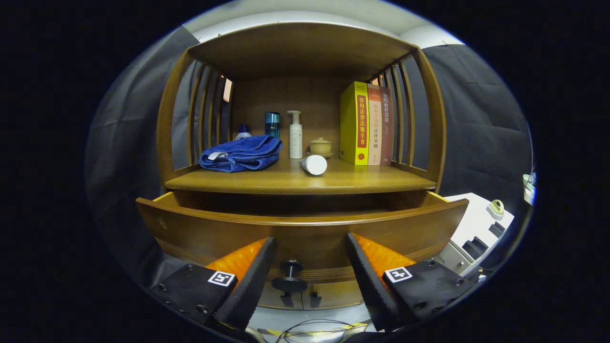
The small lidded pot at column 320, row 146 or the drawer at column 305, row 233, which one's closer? the drawer
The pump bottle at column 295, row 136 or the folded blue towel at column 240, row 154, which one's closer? the folded blue towel
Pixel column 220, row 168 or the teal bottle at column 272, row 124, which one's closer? pixel column 220, row 168
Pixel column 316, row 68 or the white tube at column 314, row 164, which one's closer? the white tube at column 314, row 164
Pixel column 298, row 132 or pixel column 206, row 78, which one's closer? pixel column 206, row 78
